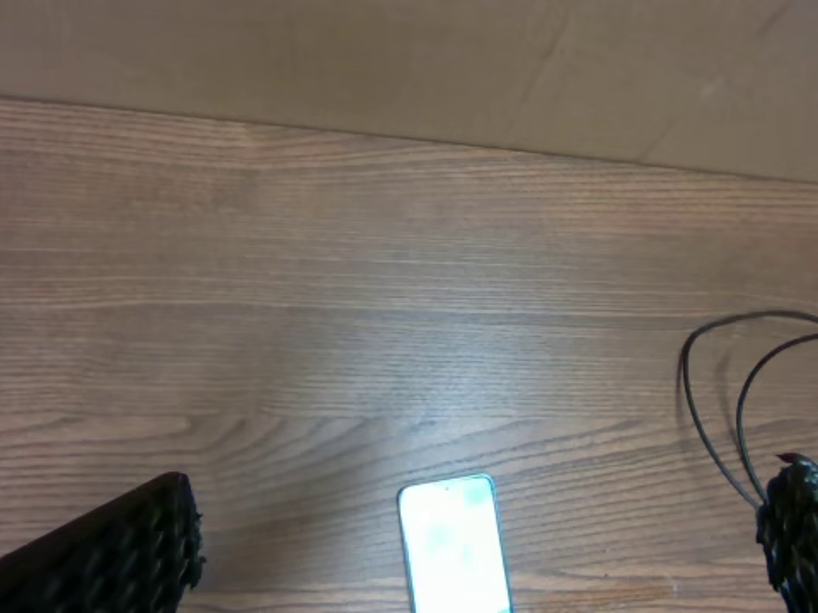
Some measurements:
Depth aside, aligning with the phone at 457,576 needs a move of 0.6 centimetres left and 29.8 centimetres down.
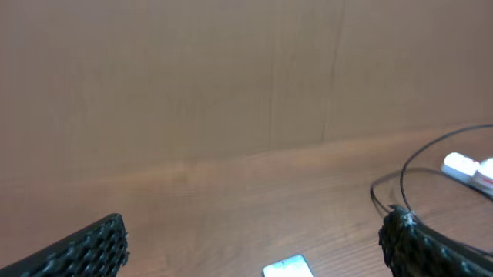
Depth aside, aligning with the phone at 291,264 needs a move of 7.4 centimetres right and 29.9 centimetres down.
